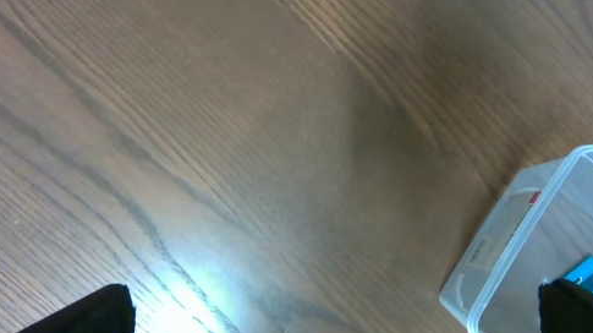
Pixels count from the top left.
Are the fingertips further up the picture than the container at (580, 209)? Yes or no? No.
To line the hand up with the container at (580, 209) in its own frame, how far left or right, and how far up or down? Right by 0.242 meters, down by 0.158 meters.
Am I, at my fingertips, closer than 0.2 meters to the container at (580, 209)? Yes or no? No.
